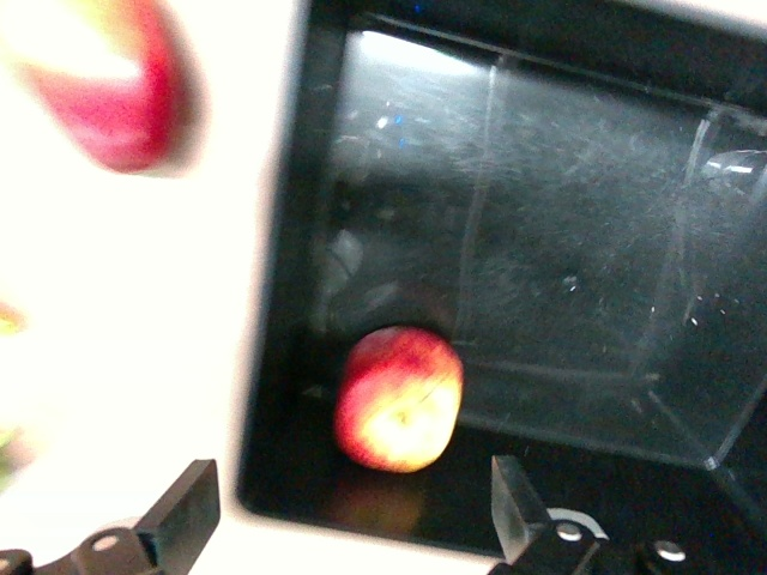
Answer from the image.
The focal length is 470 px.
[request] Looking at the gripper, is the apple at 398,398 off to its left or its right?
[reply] right
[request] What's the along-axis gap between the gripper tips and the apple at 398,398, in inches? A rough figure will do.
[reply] 3 inches
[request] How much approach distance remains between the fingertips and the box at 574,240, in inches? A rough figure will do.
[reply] 4 inches
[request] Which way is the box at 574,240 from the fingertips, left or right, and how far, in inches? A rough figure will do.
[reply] right 5 inches
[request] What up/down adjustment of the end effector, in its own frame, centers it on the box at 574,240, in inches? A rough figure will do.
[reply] up 3 inches
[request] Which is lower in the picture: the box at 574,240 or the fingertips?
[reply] the fingertips
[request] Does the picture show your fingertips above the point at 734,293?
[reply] no
